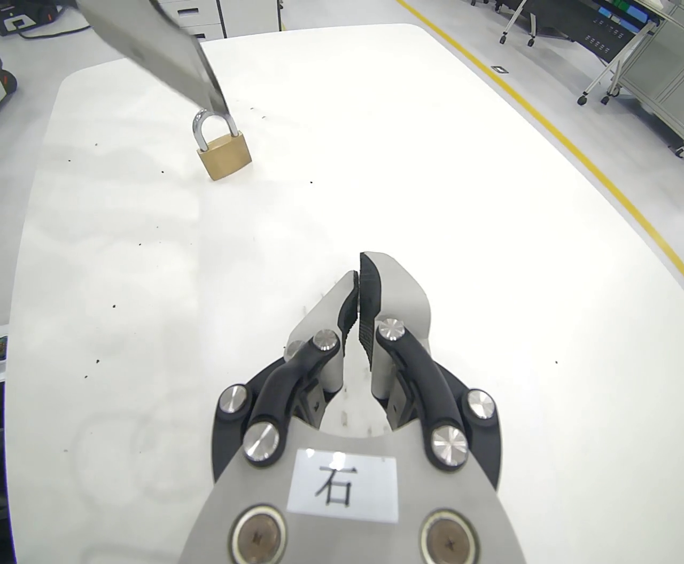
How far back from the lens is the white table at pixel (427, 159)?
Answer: 27.9 cm
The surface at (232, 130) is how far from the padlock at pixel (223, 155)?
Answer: 2.4 cm
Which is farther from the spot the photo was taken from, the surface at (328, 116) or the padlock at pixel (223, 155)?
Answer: The surface at (328, 116)
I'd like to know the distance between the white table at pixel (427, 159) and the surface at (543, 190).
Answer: 12.9 cm
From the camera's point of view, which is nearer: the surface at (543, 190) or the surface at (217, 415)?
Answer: The surface at (217, 415)
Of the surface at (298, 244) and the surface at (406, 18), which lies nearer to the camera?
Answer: The surface at (298, 244)
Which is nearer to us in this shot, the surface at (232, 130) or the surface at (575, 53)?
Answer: The surface at (232, 130)
